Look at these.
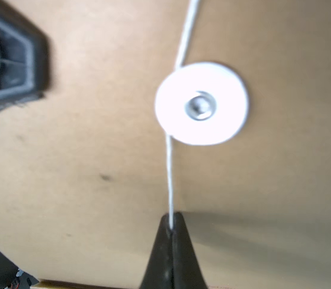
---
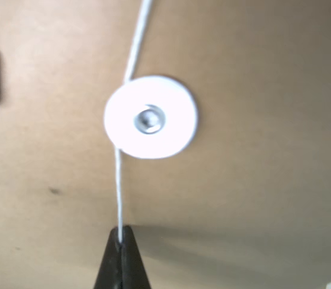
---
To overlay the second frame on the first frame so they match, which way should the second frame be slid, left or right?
right
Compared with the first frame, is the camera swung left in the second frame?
no
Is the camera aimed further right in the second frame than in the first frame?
yes
